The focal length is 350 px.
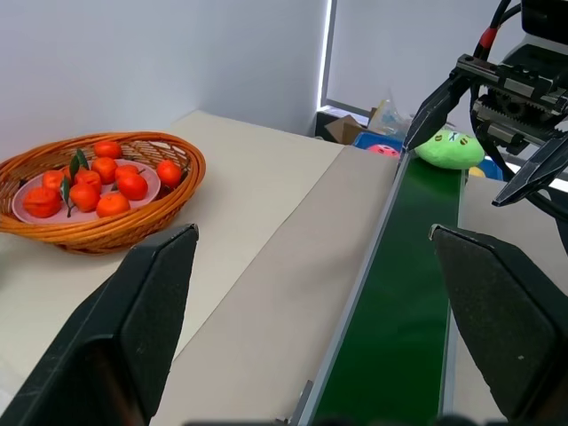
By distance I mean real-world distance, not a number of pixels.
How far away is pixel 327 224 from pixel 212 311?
203mm

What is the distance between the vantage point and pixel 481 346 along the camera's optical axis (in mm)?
78

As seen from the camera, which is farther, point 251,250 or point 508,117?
point 251,250

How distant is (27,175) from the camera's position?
0.463m

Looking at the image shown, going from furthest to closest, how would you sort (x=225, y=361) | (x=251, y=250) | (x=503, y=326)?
(x=251, y=250)
(x=225, y=361)
(x=503, y=326)

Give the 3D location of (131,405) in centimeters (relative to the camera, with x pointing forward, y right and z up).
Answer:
(6.5, -2.9, -3.6)

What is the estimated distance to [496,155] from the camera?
0.263 m

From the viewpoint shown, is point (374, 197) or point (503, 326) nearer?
point (503, 326)

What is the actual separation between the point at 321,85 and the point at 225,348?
1249mm

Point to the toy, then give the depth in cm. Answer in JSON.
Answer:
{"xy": [450, 147], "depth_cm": 47.4}

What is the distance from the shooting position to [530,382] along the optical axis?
0.211ft

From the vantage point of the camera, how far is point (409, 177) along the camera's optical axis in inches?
18.83

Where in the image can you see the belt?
(404, 303)

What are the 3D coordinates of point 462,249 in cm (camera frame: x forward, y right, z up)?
(8.8, 4.5, -0.9)

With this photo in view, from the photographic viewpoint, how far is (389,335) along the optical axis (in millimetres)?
272

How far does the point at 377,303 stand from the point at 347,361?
0.062 meters

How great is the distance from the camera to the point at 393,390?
237 mm

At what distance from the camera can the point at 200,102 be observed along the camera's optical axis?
796mm

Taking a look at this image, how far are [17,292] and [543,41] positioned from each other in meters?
0.520
